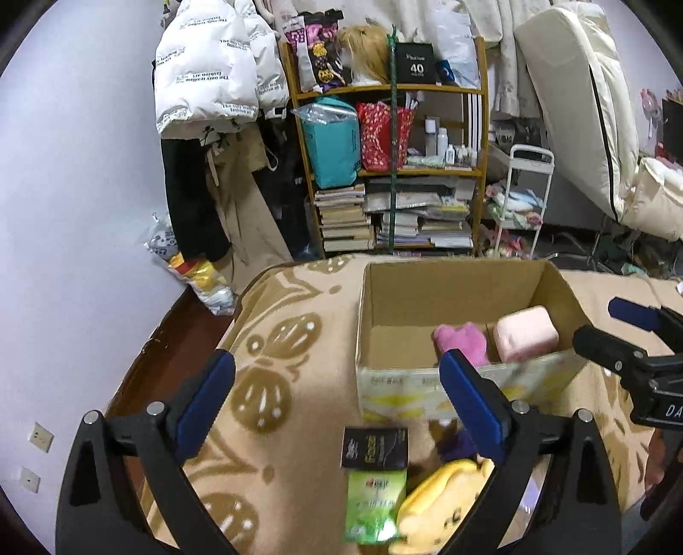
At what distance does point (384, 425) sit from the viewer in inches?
9.82

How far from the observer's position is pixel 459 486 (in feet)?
0.45

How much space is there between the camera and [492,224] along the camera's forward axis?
1.09 metres

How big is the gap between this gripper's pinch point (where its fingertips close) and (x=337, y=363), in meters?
0.21

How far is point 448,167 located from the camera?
2.882 ft

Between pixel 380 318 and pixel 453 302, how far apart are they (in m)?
0.10

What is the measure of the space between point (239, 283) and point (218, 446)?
852mm

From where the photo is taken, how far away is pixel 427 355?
30.1 cm

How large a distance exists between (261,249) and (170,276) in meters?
0.43

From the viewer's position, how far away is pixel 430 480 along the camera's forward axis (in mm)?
149

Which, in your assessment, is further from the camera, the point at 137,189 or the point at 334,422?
the point at 137,189

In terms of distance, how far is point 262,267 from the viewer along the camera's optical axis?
1074 mm

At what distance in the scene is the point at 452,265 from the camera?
28.2 centimetres

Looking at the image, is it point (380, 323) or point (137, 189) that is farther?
point (137, 189)

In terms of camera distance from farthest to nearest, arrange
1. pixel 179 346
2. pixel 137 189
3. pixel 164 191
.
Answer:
pixel 179 346 → pixel 164 191 → pixel 137 189

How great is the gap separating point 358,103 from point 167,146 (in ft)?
2.18

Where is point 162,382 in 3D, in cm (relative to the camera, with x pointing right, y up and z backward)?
(-69.8, -41.7, -81.9)

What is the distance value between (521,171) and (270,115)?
1026 millimetres

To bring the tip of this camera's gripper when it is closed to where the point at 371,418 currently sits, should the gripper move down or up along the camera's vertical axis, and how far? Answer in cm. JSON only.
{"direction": "down", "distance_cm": 10.9}

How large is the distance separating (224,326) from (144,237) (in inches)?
19.57

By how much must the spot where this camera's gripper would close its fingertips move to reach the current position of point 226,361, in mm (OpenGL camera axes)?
(-46, 0, 32)

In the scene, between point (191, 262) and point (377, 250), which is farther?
point (377, 250)

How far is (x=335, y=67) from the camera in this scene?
0.70m

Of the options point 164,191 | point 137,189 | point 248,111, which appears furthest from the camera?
point 164,191

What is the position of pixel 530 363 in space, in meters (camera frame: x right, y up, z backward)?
(0.154, -0.068, -0.161)

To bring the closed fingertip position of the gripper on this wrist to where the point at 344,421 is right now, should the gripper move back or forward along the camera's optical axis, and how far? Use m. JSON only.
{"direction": "forward", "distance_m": 0.131}

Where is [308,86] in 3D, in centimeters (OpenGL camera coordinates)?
(-10.1, 65.6, -72.7)
